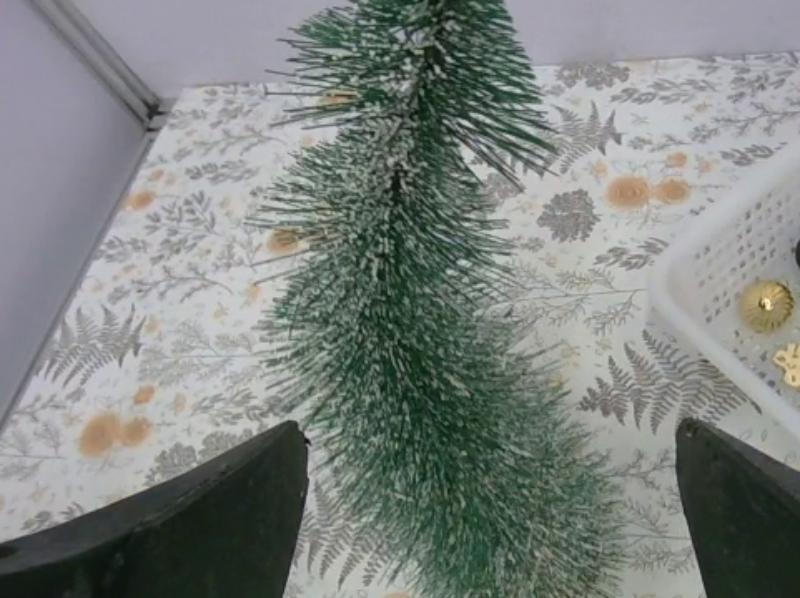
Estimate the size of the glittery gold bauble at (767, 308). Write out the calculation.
Real size ≈ 3.9 cm
Endpoints: (767, 281), (767, 331)
Apparent size = 331 - 281 = 50 px
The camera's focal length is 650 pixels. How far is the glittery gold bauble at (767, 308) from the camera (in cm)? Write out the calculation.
Distance from the camera = focal length · real size / apparent size = 650 · 3.9 / 50 = 50.7 cm
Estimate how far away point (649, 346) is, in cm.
54.2
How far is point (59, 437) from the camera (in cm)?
64.0
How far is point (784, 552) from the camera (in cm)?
9.3
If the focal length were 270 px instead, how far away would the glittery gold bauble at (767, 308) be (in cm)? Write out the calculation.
Distance from the camera = focal length · real size / apparent size = 270 · 3.9 / 50 = 21.1 cm
